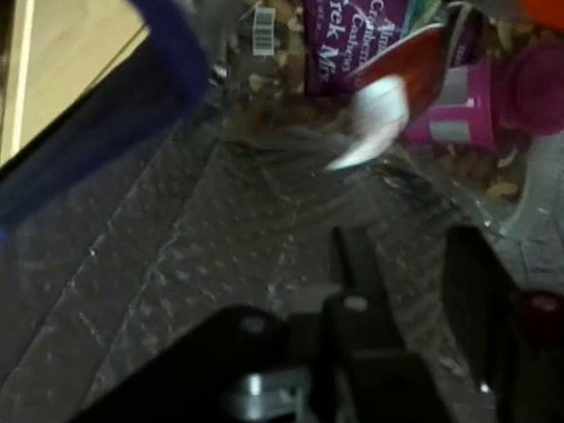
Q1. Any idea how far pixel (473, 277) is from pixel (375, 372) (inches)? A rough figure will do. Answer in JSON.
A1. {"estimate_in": 2}

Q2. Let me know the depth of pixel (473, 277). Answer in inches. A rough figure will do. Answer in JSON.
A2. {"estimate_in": 6}

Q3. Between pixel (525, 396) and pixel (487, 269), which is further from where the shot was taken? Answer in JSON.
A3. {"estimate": "pixel (487, 269)"}

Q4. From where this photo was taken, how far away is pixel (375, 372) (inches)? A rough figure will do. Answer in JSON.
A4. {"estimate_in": 4}

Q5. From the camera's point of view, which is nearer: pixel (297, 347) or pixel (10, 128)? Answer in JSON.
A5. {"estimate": "pixel (297, 347)"}

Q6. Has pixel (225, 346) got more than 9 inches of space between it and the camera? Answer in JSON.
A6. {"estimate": false}

